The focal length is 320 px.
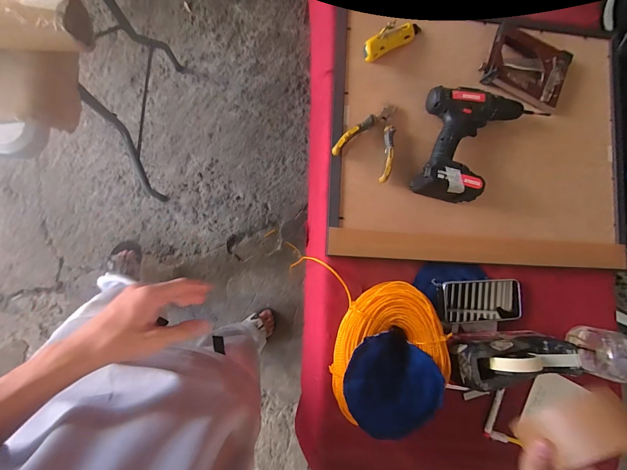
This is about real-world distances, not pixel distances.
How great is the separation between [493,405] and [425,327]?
250mm

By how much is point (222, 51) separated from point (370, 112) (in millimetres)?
1102

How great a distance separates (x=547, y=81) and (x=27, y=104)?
0.980 metres

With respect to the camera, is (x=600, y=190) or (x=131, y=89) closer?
(x=600, y=190)

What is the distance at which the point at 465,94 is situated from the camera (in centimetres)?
57.6

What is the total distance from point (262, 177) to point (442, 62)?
87.3 cm

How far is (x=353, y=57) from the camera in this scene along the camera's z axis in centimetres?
61.0

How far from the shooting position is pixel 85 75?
131.6cm

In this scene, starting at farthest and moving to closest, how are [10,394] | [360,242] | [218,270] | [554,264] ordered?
[218,270] > [554,264] > [360,242] > [10,394]

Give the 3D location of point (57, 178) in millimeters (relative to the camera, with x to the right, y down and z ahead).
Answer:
(-1028, -225, 1263)

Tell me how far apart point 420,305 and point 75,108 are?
755 mm

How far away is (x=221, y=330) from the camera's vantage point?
1192 mm

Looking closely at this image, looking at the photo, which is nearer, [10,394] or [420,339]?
[10,394]

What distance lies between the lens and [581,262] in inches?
25.01

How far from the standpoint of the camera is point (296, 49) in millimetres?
1429

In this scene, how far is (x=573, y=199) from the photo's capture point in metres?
0.631

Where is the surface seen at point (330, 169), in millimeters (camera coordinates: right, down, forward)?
(31, -120, 580)

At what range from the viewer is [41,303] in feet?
4.037

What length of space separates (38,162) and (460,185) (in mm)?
1546

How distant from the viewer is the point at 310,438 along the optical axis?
0.578m

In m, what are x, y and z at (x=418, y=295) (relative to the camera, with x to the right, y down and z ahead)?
(0.171, 0.099, 0.512)

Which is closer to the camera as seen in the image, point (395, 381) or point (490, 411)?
point (395, 381)

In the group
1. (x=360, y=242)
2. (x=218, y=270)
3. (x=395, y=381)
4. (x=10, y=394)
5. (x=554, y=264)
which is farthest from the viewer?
(x=218, y=270)
